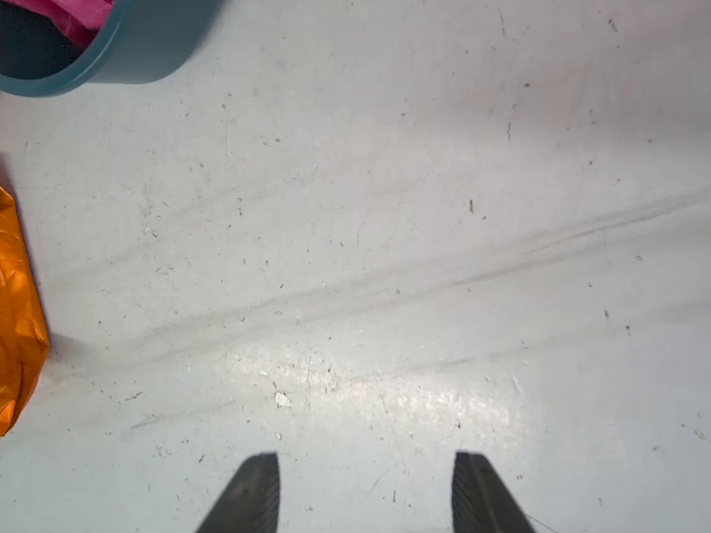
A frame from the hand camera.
Operator: Farther one, pixel [47, 46] or pixel [706, 107]?
Robot: pixel [47, 46]
Operator: Depth reading at pixel [128, 355]?
Robot: 0.264m
Operator: Distance from camera: which is greater, pixel [125, 278] or pixel [517, 472]?
Robot: pixel [125, 278]
Operator: How far is pixel [47, 46] located from pixel [706, 107]?
Robot: 0.262m
Operator: How far away from the viewer does pixel [325, 422] sit?
Robot: 0.234m
Operator: What is the distance between the camera and pixel [527, 437]?
Robot: 0.205m
Operator: Quick check: how far is pixel [128, 355] from pixel [125, 278]?
Robot: 0.040m
Operator: What's the as-the-crow-flies distance from pixel [527, 437] to pixel [517, 472]?
Robot: 0.016m
